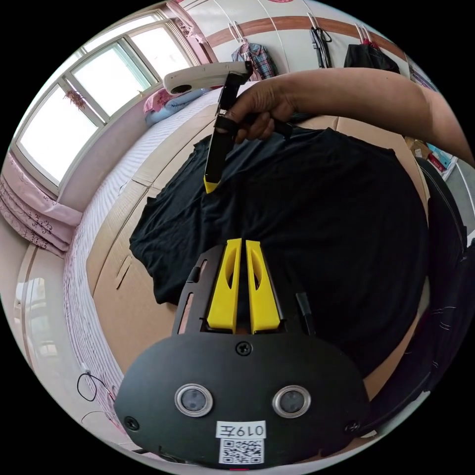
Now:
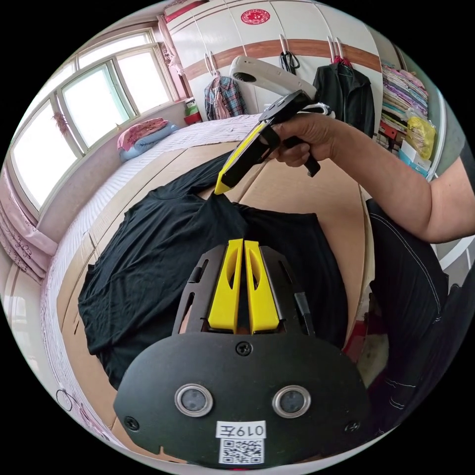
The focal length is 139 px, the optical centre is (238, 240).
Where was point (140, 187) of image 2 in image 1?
[199, 129]
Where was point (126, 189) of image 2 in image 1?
[177, 134]
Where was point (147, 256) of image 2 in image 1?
[261, 164]
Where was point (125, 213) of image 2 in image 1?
[195, 145]
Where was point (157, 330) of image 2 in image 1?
[305, 224]
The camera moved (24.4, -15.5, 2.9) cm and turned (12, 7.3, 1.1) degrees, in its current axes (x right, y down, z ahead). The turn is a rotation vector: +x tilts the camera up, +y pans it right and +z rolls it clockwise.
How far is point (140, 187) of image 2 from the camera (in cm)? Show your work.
Same point in image 1: (199, 129)
Lens distortion: too large to triangulate
Estimated depth: about 61.1 cm
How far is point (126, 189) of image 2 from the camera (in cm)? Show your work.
Same point in image 1: (177, 134)
Lens distortion: too large to triangulate
Estimated depth: about 66.6 cm
